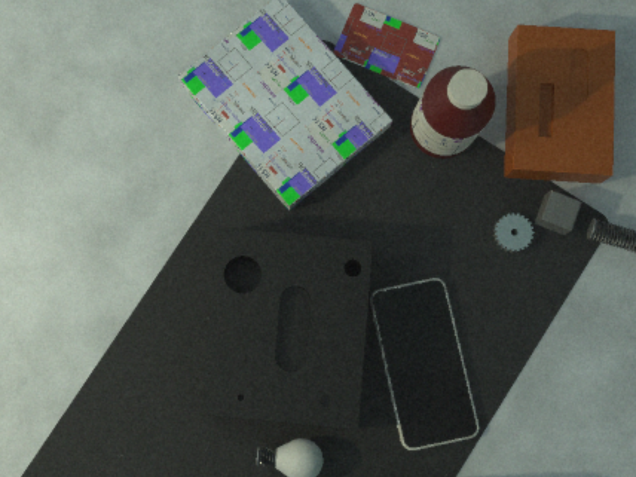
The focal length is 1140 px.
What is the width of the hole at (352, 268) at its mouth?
15 millimeters
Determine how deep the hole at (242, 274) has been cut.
35 millimeters
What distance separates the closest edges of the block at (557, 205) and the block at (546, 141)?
14 millimeters
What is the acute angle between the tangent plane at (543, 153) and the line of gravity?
90 deg
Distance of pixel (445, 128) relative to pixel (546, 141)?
113 millimeters
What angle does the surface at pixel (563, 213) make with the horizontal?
0 deg
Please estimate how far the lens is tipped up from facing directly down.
8 deg
